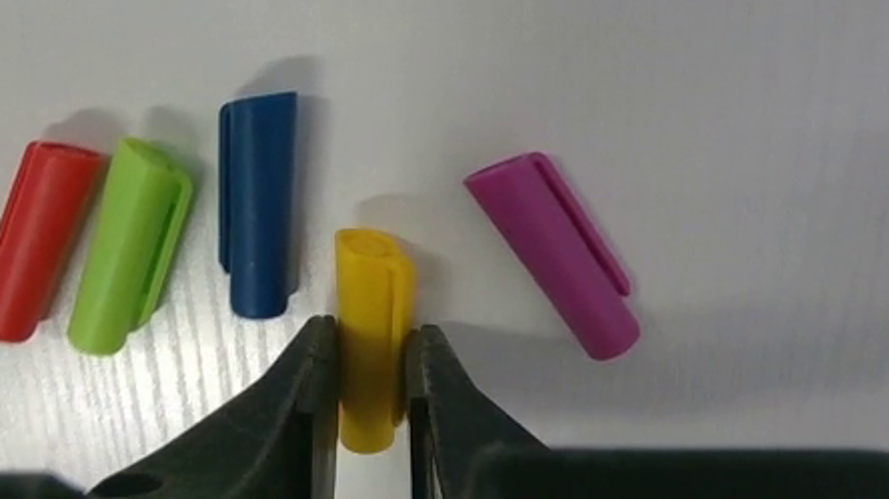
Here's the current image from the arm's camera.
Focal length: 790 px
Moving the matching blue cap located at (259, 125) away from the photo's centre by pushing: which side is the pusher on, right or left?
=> right
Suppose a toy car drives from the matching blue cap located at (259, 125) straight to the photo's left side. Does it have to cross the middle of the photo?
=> no
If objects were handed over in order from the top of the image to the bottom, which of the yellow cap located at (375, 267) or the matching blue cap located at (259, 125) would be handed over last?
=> the yellow cap
